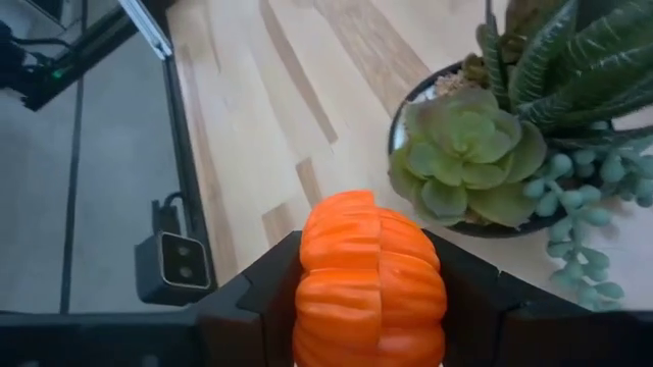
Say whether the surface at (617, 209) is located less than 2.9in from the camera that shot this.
No
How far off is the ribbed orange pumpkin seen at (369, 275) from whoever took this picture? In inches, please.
It's about 2.8in away.
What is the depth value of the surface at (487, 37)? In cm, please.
Approximately 14.9cm.
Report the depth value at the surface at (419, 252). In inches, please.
3.1in from the camera.
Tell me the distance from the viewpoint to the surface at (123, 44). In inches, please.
Maybe 20.1in.
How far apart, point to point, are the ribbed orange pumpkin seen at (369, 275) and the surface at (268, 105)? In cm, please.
I get 28.0cm.
